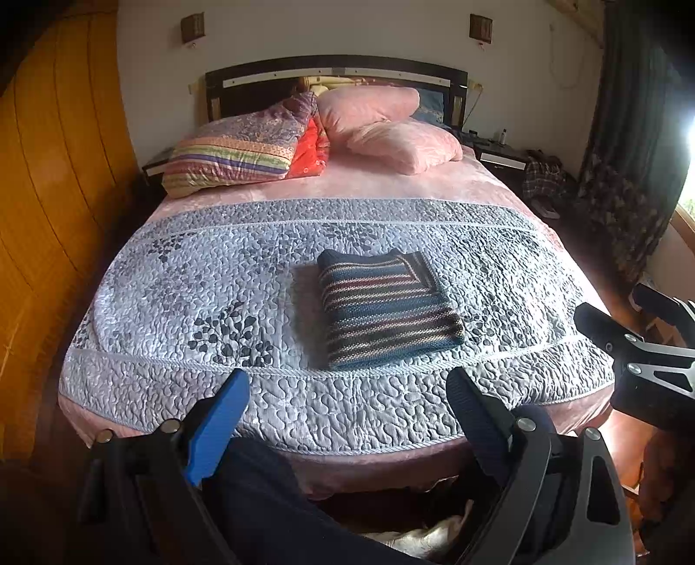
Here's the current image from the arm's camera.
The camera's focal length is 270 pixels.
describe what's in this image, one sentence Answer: A bedroom seen from a wide-angle gripper camera, with a folded striped knit item on a quilted bedspread, pillows at the headboard and black gripper jaws in the foreground.
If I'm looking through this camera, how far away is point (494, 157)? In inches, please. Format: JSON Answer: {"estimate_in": 61.7}
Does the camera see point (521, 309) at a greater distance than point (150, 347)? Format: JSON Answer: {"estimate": true}
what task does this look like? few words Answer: folding a striped knit item
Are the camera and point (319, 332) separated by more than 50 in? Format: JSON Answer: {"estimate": false}
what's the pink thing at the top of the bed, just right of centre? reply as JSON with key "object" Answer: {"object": "pillows"}
